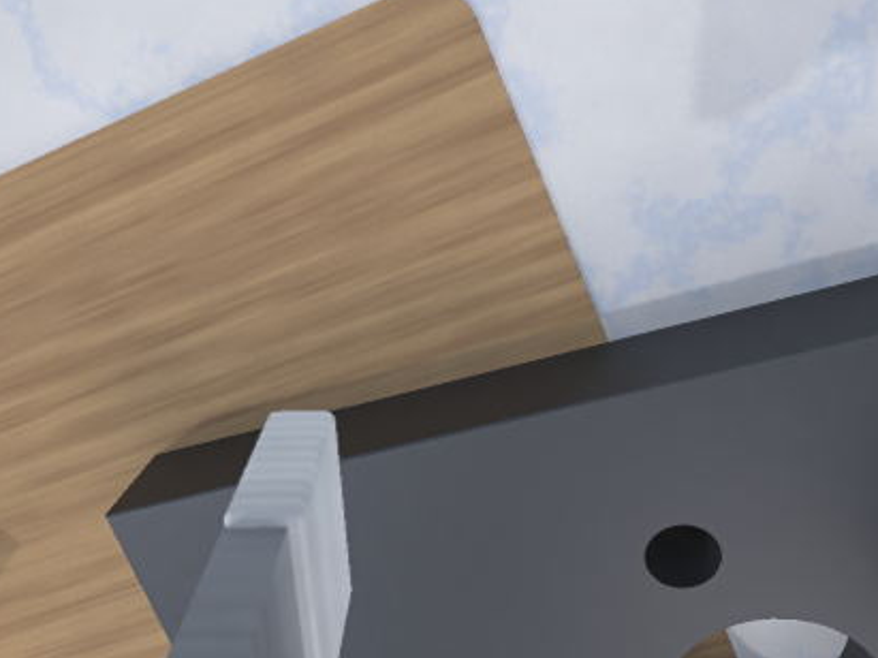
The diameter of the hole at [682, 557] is 1.6 cm.
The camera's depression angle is 66 degrees.
